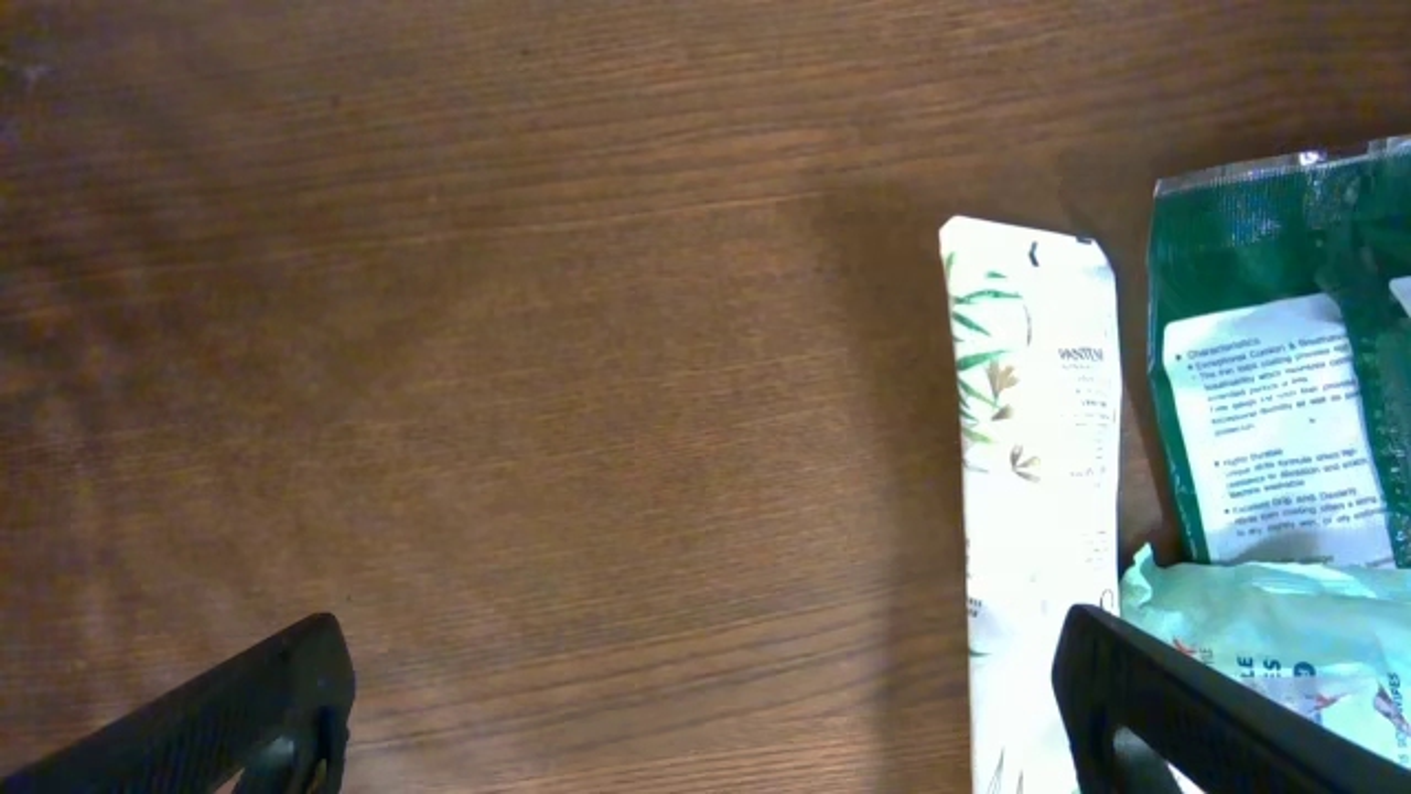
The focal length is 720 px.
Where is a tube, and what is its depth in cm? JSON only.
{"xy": [1037, 444], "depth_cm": 18.8}
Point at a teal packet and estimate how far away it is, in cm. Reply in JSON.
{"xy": [1257, 618], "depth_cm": 20.4}
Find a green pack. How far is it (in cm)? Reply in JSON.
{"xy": [1290, 356], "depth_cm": 21.8}
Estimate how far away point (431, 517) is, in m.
0.238
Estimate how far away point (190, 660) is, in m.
0.237
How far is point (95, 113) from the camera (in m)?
0.247
